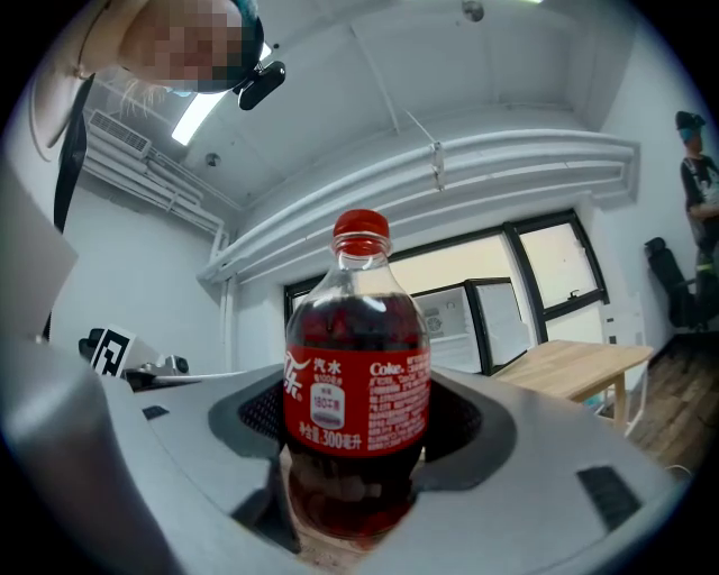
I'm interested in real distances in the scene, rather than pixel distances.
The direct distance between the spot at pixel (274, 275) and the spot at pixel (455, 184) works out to 2085 millimetres.
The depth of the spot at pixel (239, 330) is 1997 millimetres.
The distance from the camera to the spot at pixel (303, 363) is 67 millimetres.
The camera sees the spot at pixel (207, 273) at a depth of 1829 millimetres.
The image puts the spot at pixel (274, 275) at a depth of 1934 millimetres.
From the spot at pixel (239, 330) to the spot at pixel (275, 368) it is 2567 millimetres.
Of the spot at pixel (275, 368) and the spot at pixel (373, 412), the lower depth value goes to the spot at pixel (373, 412).
